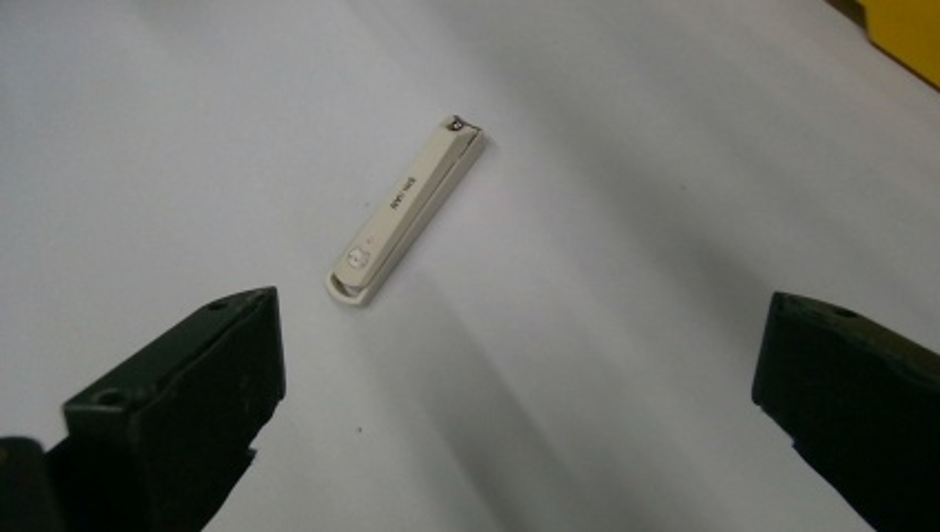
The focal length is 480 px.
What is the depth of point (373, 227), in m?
0.152
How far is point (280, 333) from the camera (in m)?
0.088
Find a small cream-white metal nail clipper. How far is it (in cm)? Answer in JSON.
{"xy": [406, 209], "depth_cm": 15.1}
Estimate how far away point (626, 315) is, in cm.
14.6
